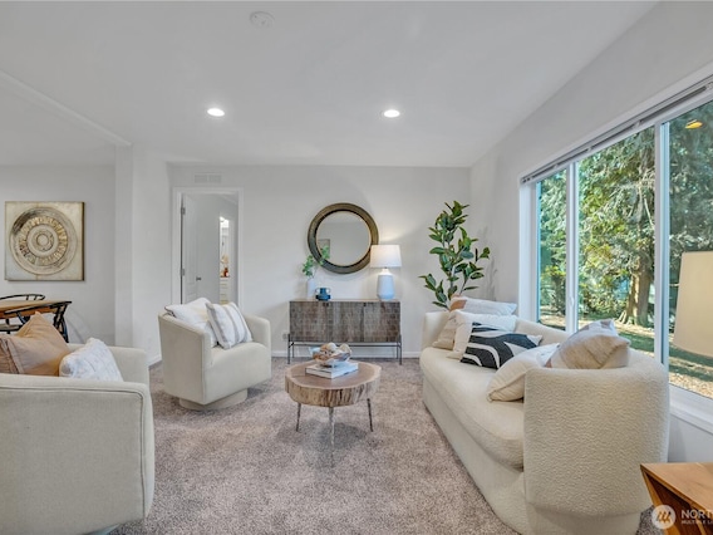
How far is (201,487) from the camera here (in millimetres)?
1865

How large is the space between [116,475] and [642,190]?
2.94m

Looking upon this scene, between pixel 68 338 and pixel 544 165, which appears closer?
pixel 544 165

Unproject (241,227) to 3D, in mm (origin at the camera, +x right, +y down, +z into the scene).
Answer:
(-1464, -505, 4644)

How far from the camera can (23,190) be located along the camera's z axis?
15.7 ft

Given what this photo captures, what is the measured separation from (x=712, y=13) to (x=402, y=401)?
2949mm

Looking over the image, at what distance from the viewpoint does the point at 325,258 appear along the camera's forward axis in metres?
4.62

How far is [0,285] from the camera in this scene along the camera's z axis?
4.77 meters

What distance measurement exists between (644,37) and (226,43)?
2.30 meters

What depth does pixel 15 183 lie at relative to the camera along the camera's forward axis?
479cm

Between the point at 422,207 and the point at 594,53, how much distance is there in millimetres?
2610

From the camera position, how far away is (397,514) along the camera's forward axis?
1.65 m

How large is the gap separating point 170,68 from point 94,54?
411 mm

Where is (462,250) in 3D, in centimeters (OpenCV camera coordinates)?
(114, -18, 382)

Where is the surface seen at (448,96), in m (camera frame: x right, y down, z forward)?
(0.71, -1.32, 2.75)

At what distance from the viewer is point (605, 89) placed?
7.10 ft

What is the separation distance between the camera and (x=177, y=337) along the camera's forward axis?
2.79m

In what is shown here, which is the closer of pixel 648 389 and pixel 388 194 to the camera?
pixel 648 389

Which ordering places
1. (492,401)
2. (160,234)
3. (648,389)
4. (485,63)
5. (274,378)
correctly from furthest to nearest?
(160,234) → (274,378) → (485,63) → (492,401) → (648,389)

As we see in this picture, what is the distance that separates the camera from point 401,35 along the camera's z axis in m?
2.05

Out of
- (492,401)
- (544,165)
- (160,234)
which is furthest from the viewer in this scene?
(160,234)

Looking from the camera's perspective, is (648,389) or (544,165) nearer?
(648,389)

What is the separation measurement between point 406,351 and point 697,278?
3.78 meters
